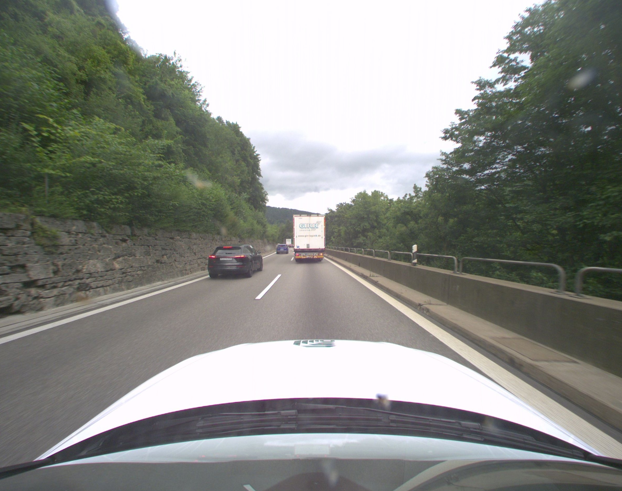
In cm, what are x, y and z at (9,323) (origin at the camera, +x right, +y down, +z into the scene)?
(-592, 151, 498)

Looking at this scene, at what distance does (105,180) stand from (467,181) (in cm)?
1590

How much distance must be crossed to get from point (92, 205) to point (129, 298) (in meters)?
3.12

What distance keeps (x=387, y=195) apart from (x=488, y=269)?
4500 cm

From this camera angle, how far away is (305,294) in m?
7.77

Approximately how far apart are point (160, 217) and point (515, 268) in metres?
17.3

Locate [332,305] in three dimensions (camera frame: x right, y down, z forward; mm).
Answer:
(545, 1495, 6344)

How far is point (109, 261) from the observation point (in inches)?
317

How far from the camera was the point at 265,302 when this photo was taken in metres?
6.87

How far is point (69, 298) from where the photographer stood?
6445mm

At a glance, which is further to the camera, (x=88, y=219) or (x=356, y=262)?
(x=356, y=262)

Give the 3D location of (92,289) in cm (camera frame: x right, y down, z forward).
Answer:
(-618, 124, 716)

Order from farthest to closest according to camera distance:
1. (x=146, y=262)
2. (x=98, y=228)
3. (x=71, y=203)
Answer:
(x=146, y=262)
(x=98, y=228)
(x=71, y=203)

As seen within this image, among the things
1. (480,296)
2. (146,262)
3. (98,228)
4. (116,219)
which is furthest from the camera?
(146,262)

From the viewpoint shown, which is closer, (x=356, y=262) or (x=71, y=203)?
(x=71, y=203)

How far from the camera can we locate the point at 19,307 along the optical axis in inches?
211

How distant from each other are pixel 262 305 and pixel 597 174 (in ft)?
35.1

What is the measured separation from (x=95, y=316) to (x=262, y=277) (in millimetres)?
6812

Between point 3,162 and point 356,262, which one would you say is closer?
point 3,162

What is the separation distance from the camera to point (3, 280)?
17.1 ft

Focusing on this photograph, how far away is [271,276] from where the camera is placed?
40.9 ft

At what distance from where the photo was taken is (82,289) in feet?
22.7

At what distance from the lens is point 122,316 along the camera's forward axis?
5.65 metres
